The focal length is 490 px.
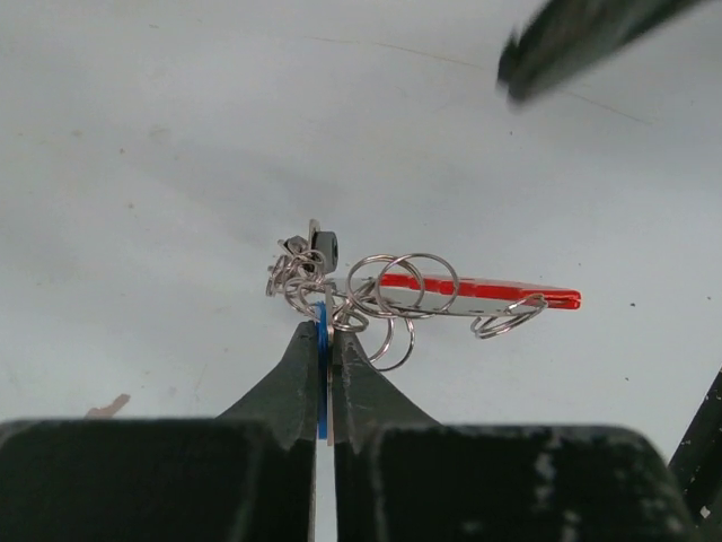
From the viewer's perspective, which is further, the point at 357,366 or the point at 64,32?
the point at 64,32

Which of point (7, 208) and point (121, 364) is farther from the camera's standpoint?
point (7, 208)

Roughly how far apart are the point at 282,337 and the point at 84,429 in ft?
1.10

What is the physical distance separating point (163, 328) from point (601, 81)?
0.36 m

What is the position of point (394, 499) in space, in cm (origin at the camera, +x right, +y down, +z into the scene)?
(0.2, 1.6, 3.3)

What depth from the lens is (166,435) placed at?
3.3cm

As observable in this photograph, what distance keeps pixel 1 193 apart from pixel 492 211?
0.43m

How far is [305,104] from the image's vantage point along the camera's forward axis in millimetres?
359

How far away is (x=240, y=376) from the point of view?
1.221 feet

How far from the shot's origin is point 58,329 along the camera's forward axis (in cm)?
41.4

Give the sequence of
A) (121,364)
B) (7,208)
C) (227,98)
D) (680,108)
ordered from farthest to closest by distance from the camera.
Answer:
(7,208) → (121,364) → (227,98) → (680,108)

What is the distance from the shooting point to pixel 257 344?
36.9 centimetres

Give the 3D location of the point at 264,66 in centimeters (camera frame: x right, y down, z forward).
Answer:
(-7.4, -15.6, 36.6)

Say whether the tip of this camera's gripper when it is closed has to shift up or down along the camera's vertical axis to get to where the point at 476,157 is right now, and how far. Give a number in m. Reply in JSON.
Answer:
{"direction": "up", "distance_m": 0.095}

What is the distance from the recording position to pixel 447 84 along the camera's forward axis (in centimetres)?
33.5

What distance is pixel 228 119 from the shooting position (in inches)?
14.72

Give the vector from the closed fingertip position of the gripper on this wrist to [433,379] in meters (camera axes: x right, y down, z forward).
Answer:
(0.060, 0.056, 0.189)

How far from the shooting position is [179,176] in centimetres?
38.4

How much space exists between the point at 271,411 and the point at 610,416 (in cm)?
29.8

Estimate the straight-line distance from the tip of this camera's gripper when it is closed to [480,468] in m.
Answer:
0.12

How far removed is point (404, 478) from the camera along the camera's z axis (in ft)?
0.11

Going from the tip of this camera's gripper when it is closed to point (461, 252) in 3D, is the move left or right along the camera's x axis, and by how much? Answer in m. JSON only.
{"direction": "right", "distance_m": 0.078}

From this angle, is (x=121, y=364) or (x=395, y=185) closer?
(x=395, y=185)

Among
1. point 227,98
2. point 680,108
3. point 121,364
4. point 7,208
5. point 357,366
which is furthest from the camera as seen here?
point 7,208

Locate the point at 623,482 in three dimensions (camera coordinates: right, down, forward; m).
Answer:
(0.017, 0.014, 0.033)

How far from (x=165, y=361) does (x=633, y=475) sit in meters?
0.40

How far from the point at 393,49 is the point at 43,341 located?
15.18 inches
